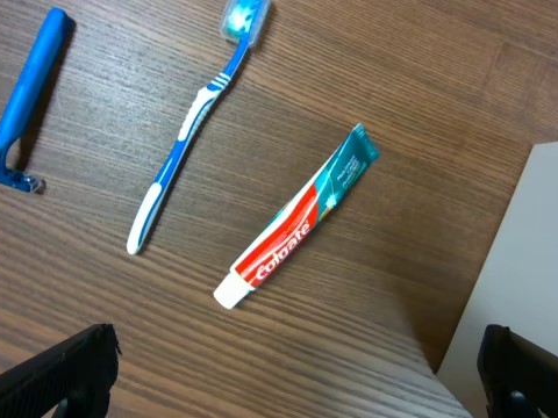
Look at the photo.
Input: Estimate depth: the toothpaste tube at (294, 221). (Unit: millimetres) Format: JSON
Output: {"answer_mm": 237}
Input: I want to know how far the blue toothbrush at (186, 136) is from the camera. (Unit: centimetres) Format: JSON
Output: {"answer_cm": 24.1}
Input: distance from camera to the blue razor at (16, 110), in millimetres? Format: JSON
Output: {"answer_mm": 229}
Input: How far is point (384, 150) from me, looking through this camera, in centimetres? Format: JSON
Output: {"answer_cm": 25.6}
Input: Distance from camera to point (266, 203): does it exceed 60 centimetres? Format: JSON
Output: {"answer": false}
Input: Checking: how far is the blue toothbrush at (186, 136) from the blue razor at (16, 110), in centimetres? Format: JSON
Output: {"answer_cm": 9.7}
